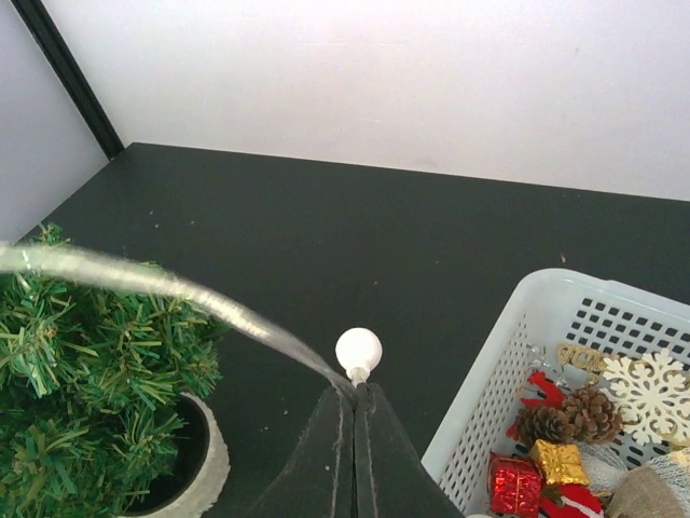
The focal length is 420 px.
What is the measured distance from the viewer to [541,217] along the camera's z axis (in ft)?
1.838

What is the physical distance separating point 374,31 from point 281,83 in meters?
0.168

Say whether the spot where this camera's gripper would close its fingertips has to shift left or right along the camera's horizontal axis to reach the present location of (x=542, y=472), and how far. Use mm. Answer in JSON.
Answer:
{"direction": "right", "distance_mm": 152}

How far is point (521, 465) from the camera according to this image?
32.2 centimetres

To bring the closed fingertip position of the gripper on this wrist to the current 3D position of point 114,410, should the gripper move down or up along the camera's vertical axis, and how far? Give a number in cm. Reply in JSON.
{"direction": "down", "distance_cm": 4.6}

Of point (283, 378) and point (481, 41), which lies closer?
point (283, 378)

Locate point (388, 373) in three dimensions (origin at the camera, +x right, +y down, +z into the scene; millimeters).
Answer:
(50, 117, 437)

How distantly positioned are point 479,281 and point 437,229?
0.330ft

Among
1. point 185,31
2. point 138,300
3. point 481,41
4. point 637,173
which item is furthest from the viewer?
point 185,31

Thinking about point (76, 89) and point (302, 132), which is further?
point (76, 89)

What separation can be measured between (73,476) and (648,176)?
0.663 m

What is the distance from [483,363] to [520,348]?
0.213 feet

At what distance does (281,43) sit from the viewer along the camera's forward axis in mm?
584

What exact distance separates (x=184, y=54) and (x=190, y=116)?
4.51 inches

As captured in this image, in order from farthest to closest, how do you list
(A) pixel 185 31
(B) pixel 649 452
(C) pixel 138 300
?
(A) pixel 185 31, (B) pixel 649 452, (C) pixel 138 300

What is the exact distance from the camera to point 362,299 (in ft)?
1.661

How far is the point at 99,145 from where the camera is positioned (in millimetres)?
846

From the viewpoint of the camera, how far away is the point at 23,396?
20.9 cm

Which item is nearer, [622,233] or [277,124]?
[622,233]

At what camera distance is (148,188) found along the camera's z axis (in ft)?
2.384

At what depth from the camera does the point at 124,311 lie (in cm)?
22.2

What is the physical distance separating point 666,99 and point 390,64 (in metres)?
0.323

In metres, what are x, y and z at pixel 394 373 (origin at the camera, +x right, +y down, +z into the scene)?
(0.055, 0.117, 0.436)

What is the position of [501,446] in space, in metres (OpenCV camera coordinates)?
(0.139, 0.161, 0.362)

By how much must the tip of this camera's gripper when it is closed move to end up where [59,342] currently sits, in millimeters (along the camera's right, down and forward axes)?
(-129, 4, 92)

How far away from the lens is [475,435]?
31.8 cm

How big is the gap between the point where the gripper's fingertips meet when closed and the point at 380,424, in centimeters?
2.5
